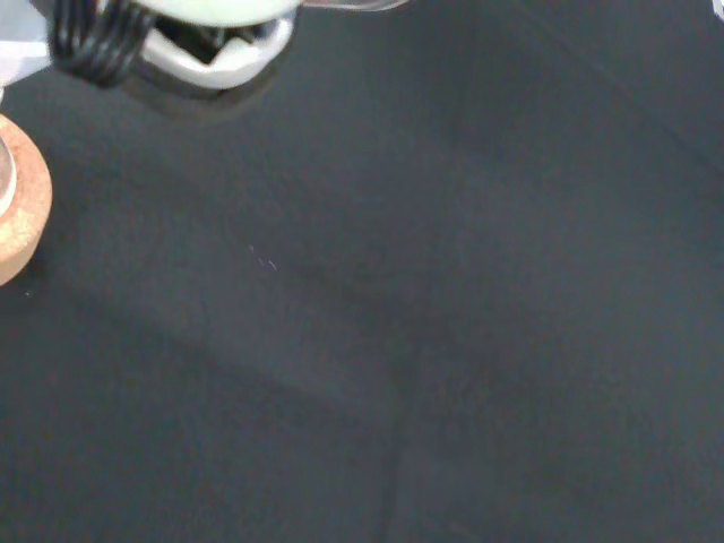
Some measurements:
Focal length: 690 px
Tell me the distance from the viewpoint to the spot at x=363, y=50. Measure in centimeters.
Close to 47.3 centimeters.
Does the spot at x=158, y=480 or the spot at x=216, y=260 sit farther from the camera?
The spot at x=216, y=260 is further.
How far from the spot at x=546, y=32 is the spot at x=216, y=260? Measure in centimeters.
Roughly 41.5 centimeters in a straight line.
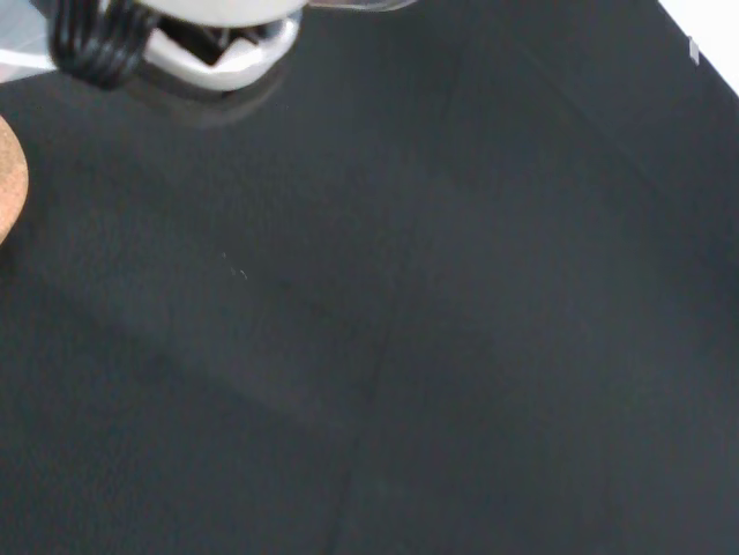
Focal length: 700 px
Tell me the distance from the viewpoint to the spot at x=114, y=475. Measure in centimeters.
Close to 29.8 centimeters.
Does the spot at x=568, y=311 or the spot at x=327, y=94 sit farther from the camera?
The spot at x=568, y=311 is further.
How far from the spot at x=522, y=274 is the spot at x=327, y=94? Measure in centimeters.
Roughly 19.6 centimeters in a straight line.
